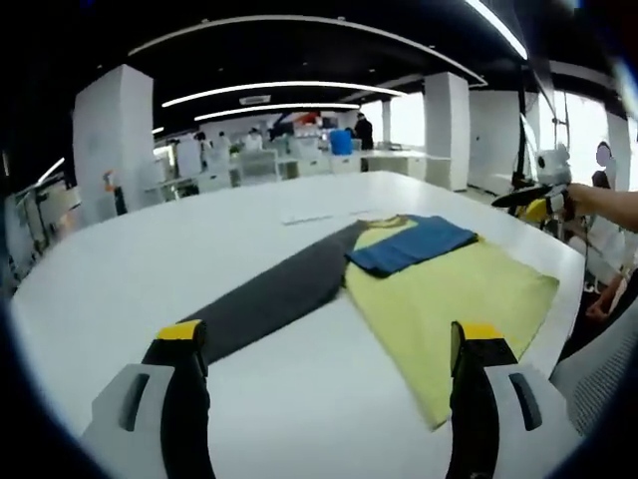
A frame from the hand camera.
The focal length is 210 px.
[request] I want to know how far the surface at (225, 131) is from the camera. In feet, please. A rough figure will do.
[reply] 19
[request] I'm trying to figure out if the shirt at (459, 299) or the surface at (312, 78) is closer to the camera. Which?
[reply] shirt at (459, 299)
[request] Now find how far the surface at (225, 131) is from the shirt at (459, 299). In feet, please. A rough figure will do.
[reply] 24
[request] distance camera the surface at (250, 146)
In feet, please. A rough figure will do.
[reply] 18
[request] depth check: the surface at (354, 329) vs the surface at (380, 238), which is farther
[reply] surface at (380, 238)
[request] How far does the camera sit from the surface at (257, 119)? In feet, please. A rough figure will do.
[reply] 19
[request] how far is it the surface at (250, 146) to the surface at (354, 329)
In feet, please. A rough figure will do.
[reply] 20
